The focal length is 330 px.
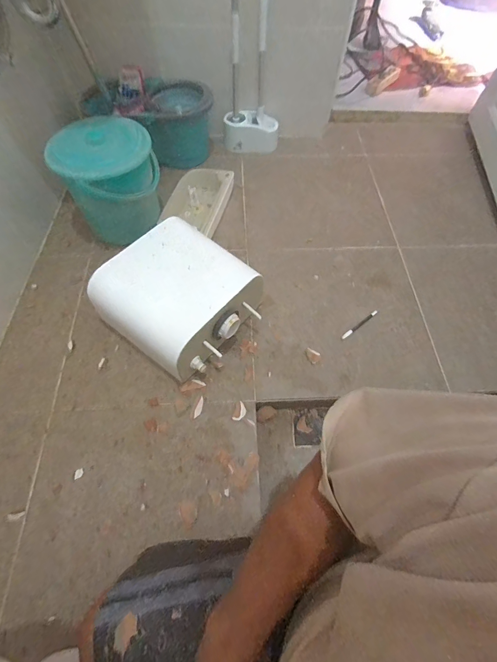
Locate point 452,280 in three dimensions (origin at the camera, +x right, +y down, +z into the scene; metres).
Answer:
(0.637, -0.158, 1.025)

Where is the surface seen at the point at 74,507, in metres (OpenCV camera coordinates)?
(-0.374, 0.380, 0.706)

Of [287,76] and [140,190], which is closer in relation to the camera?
[140,190]

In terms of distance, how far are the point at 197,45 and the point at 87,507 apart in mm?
1385

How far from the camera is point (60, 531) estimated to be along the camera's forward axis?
27.07 inches

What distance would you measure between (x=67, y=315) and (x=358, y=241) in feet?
3.061

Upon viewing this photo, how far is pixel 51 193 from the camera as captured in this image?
107.4 centimetres

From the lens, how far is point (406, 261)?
1.049 metres

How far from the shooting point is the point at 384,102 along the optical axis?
1.366 m

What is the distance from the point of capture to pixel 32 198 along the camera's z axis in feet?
3.288

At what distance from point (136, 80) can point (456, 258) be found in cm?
122.7

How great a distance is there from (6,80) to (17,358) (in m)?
0.757

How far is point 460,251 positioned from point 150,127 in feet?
3.591

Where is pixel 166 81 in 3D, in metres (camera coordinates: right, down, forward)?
(-0.288, -0.870, 1.149)

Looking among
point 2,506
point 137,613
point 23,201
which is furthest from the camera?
point 23,201

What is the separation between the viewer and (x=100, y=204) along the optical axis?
3.015ft

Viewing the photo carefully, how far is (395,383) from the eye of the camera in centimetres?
83.2

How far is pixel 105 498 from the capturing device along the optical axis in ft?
2.349

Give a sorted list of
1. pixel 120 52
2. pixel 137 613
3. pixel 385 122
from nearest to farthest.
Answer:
pixel 137 613
pixel 120 52
pixel 385 122

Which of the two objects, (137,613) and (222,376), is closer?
(137,613)

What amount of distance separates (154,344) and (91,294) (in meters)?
0.201

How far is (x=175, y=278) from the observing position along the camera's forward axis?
2.588ft

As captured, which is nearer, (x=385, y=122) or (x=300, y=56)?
(x=300, y=56)
